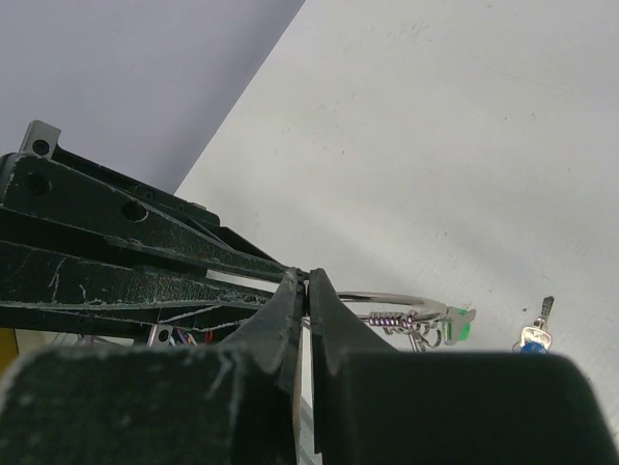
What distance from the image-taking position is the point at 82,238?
6.05 inches

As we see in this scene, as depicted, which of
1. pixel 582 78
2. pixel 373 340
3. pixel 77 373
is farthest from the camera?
pixel 582 78

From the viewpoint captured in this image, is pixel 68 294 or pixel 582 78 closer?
pixel 68 294

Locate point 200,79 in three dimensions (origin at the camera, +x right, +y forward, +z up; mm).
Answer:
(-203, 747, 285)

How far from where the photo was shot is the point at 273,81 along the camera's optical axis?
70.5 centimetres

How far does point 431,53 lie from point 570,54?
0.165m

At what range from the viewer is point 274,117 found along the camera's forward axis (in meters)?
0.673

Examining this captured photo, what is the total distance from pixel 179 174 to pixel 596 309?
726 millimetres

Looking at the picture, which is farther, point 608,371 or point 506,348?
point 506,348

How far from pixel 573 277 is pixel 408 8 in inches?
17.14

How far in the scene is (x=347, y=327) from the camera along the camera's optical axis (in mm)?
90

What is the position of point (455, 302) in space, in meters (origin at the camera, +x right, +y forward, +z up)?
(0.151, 0.415, -0.072)

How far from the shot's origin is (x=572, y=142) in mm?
397

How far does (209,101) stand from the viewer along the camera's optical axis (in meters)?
0.780

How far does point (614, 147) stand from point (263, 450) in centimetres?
45.2

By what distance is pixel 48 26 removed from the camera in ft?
1.898

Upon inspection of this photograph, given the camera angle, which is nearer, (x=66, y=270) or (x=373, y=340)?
(x=373, y=340)

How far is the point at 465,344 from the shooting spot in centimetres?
39.9

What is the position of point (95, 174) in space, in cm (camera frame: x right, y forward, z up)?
(-9.0, 16.8, 2.4)

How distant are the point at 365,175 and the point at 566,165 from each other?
22.7cm

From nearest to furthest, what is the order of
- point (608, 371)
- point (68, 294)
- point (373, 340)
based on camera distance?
point (373, 340) → point (68, 294) → point (608, 371)

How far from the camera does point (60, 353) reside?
0.034 metres

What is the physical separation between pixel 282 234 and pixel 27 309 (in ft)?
1.445
